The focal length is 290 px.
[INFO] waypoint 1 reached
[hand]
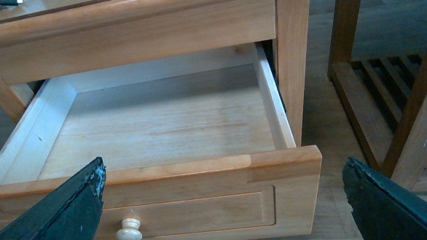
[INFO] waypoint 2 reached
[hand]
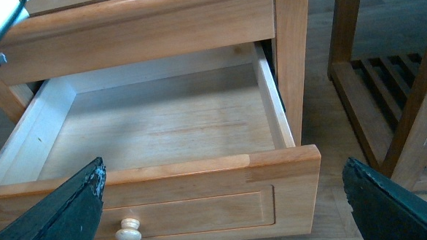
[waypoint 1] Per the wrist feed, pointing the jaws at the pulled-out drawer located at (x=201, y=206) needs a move down.
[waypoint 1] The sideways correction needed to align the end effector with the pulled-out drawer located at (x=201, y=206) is 0.002 m to the left.
